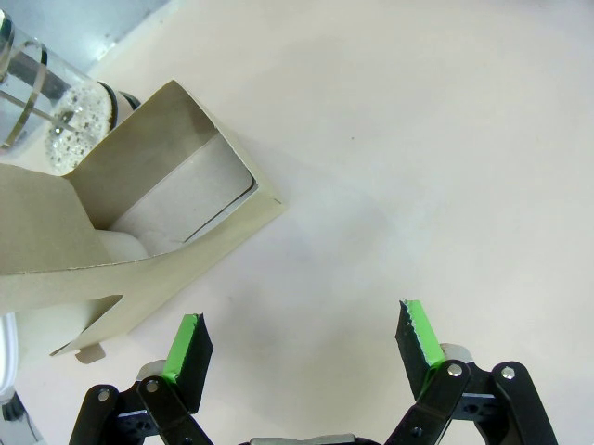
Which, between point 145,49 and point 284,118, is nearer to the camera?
point 284,118

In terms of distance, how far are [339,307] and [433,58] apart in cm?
21.2

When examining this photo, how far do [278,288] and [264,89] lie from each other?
15.6cm

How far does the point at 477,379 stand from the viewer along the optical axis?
86 millimetres

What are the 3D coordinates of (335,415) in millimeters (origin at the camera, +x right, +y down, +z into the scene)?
(29, 143, 228)

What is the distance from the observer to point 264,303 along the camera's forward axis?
24.1 centimetres

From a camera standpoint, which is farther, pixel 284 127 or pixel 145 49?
pixel 145 49

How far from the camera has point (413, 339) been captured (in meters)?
0.112

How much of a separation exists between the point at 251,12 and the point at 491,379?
316 mm

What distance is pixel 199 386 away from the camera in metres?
0.114

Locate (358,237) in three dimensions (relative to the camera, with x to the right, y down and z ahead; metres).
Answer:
(0.044, 0.007, 0.236)

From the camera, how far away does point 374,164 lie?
238 millimetres

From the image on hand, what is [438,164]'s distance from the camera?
0.231 metres

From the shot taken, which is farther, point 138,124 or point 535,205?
point 535,205

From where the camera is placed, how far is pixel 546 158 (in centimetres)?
21.8

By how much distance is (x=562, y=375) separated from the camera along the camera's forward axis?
0.202 m

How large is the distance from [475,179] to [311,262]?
0.138m

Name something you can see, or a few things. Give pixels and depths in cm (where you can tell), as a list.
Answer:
- carrier (140, 233): 25.8 cm
- glass press pot (42, 88)
